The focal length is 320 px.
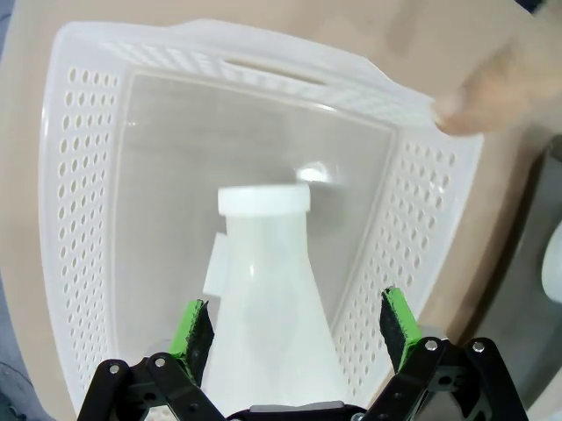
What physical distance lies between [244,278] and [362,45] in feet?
0.545

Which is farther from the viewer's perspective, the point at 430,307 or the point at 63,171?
the point at 430,307

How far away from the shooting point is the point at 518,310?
0.900 ft

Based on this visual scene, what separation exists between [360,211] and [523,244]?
0.186 metres

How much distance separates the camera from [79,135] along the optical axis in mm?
142

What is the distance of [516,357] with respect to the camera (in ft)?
1.001

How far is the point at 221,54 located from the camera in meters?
0.123

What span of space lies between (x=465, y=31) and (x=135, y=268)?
311mm

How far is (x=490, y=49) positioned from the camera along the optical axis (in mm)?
189

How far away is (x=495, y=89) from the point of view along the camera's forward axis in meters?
0.200

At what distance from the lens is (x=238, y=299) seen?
6.85 inches

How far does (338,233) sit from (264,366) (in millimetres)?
105

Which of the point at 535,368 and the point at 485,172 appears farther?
the point at 535,368

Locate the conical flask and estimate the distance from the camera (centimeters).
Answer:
[263,236], 16.3 centimeters

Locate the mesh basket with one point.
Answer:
(75, 176)

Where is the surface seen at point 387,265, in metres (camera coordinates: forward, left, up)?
(0.199, -0.070, -0.033)

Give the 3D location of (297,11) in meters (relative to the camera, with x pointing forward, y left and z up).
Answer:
(0.176, -0.011, 0.131)

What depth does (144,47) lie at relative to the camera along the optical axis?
0.405 ft
